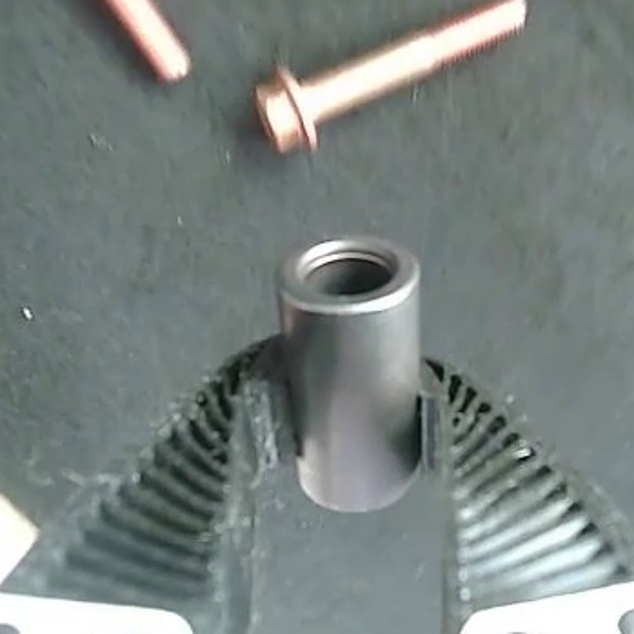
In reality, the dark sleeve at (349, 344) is 1.9 cm wide.
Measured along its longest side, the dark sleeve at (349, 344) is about 4.0 cm.
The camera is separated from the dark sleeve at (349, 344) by 10.6 cm.
